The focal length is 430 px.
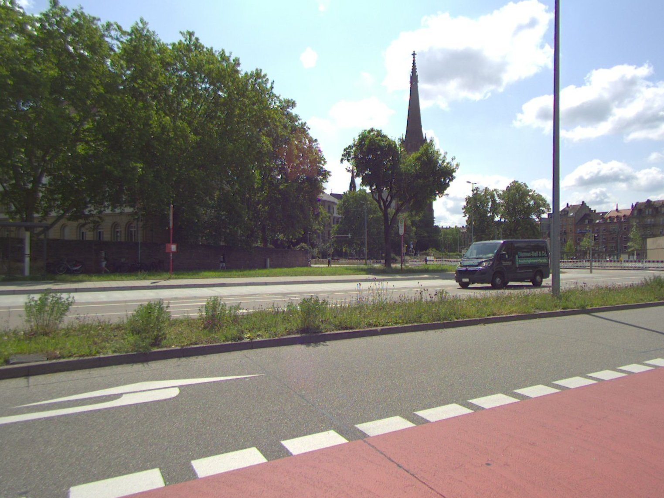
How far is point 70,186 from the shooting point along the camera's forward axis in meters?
29.9

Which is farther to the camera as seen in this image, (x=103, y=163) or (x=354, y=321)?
(x=103, y=163)

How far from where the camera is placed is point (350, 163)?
36.3m

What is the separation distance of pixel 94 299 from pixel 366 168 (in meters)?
23.9

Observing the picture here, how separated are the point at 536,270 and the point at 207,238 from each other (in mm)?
28211

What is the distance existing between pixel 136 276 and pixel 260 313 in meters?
14.7

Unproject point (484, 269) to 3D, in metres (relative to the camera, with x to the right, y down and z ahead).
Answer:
(6.83, 0.90, 19.62)

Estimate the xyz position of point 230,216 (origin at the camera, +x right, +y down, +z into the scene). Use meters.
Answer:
(-9.00, -2.73, 37.74)

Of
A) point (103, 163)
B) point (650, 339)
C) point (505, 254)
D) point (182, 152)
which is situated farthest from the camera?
point (182, 152)

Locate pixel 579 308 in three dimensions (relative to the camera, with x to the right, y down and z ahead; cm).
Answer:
(619, 142, 1097)

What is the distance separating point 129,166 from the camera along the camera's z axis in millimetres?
25588

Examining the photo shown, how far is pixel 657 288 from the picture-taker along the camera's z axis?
14.2m

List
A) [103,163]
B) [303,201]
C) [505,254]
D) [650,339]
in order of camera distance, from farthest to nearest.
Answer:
[303,201]
[103,163]
[505,254]
[650,339]

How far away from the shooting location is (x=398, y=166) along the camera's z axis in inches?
1333

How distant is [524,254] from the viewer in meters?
20.5

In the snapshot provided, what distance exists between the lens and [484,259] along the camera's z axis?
64.2ft

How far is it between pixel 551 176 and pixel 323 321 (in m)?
8.52

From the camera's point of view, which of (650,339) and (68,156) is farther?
(68,156)

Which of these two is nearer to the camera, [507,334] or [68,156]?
[507,334]

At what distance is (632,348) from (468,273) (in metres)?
13.4

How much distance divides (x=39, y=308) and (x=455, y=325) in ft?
23.2

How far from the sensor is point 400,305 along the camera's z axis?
866 cm

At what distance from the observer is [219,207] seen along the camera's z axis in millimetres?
46672
